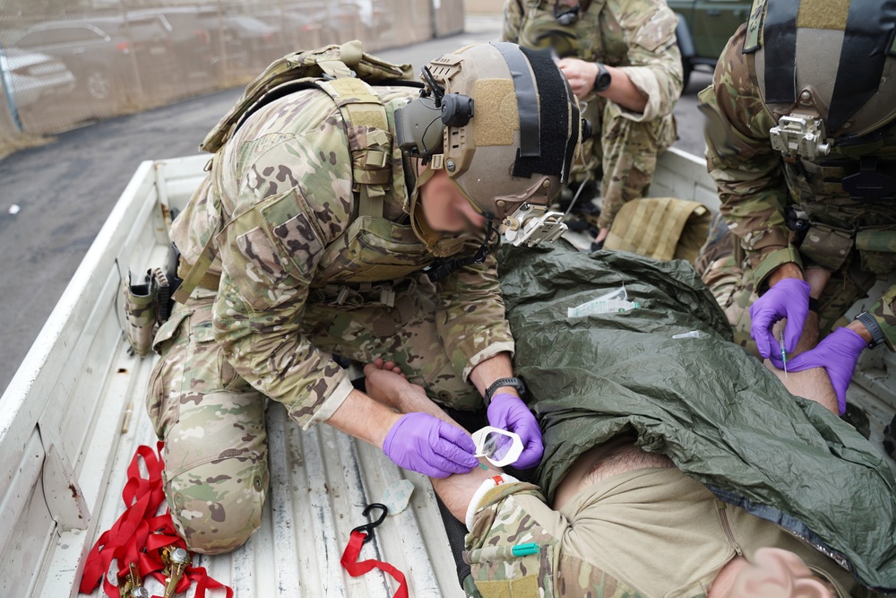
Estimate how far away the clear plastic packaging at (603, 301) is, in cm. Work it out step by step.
Edges: (568, 317), (627, 294)
Real size ~ 21.5 cm
Size in pixels = sqrt((627 - 568)**2 + (317 - 294)**2) = 63 px
Focal length ~ 690 px
Depth = focal length * real size / size in pixels = 690 * 21.5 / 63 = 235.5 cm
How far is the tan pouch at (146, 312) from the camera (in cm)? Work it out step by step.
Edges: (148, 269), (150, 351)
Real size ~ 30.7 cm
Size in pixels = sqrt((150 - 148)**2 + (351 - 269)**2) = 82 px
Depth = focal length * real size / size in pixels = 690 * 30.7 / 82 = 258.3 cm
